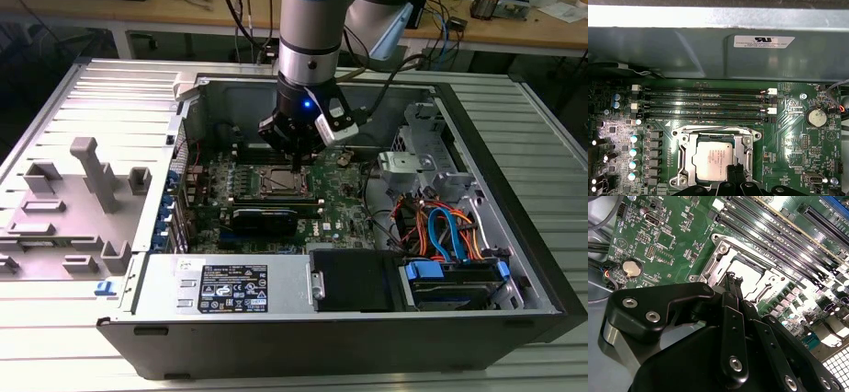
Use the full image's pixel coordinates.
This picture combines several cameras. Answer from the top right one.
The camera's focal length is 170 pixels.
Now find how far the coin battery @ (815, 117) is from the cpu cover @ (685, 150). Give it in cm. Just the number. 14.9
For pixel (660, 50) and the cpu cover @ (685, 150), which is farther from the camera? cpu cover @ (685, 150)
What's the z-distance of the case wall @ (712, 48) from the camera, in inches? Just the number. 4.2
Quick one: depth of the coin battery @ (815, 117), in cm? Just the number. 19.0
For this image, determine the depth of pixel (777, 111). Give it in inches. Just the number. 7.8
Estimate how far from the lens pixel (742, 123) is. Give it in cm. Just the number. 19.7
